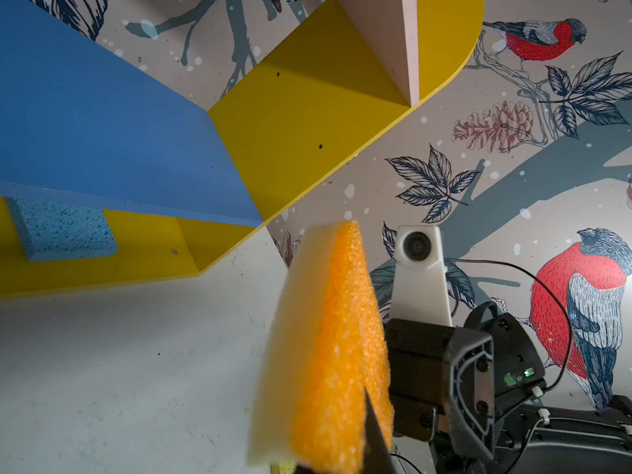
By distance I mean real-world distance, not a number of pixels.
distance pixel column 462, row 207 and pixel column 135, row 330
Reply in plain English.
Going straight from pixel column 462, row 207 to pixel column 135, row 330 covers 64.9 centimeters.

Is pixel column 462, row 207 nearer than 100 centimeters to the camera or not? (Y/N)
Y

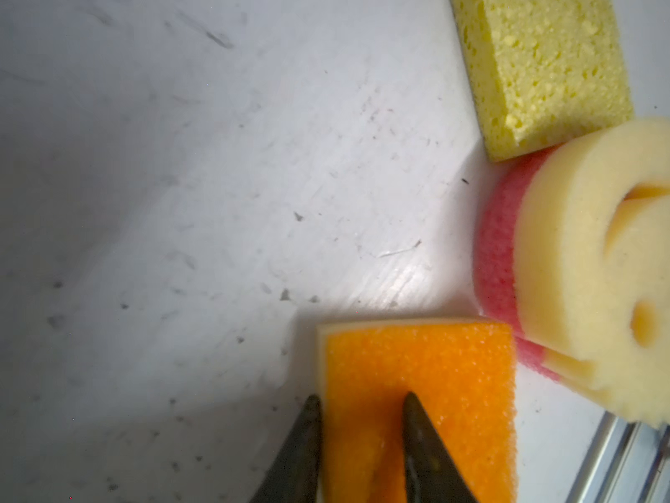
distance pixel column 53, row 245 and pixel column 521, row 341
Reply in plain English.
Going straight from pixel column 53, row 245 to pixel column 521, row 341 covers 15.1 centimeters.

Is pixel column 73, row 182 nearer than 20 centimeters to the camera or not? (Y/N)
Y

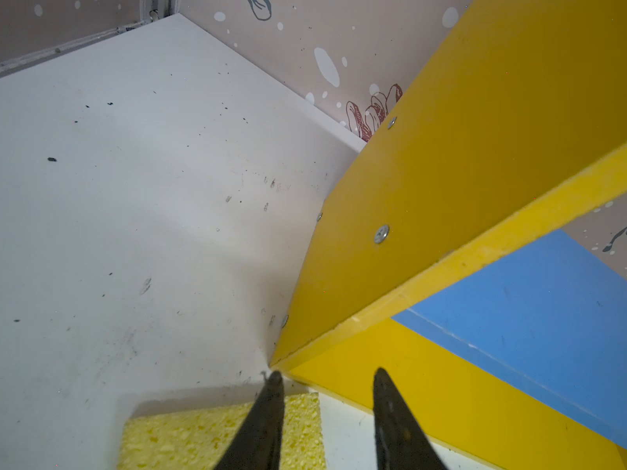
distance pixel column 159, row 264 and pixel column 203, row 248
Reply in plain English.
Going straight from pixel column 159, row 264 to pixel column 203, row 248 covers 3.5 centimeters.

Is pixel column 464, row 274 nearer than 4.3 centimeters to the camera or not? (Y/N)
N

